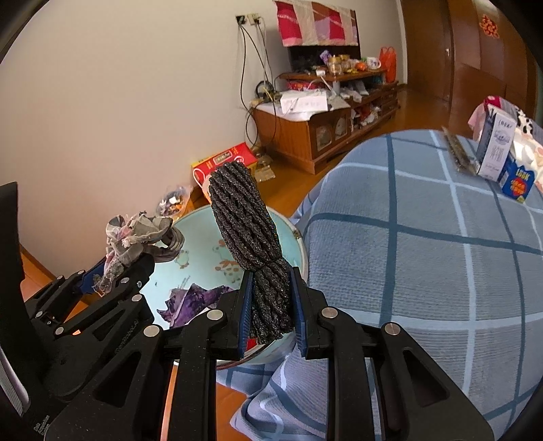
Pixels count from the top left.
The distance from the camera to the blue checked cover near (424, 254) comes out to 170 millimeters.
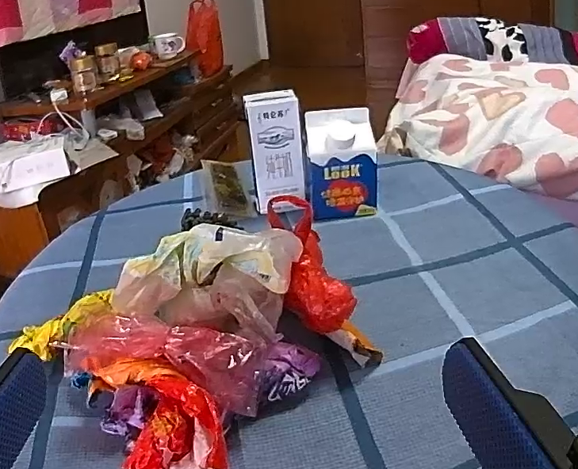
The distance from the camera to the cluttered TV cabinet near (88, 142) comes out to 1375 millimeters.
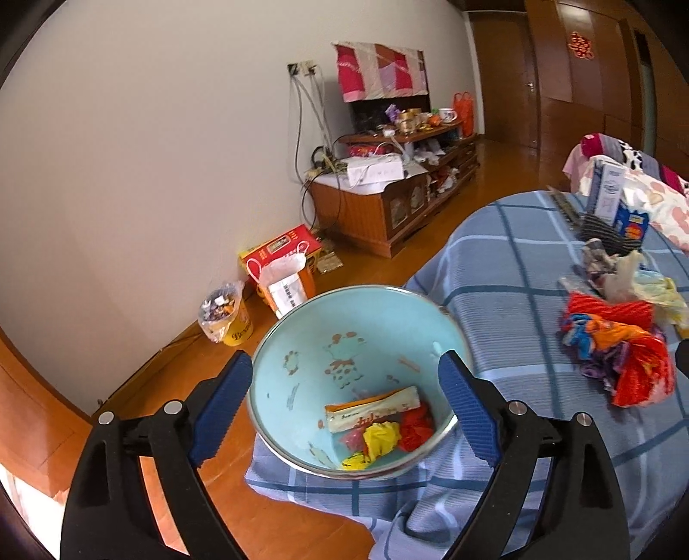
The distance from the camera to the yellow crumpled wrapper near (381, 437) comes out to 326 millimeters.
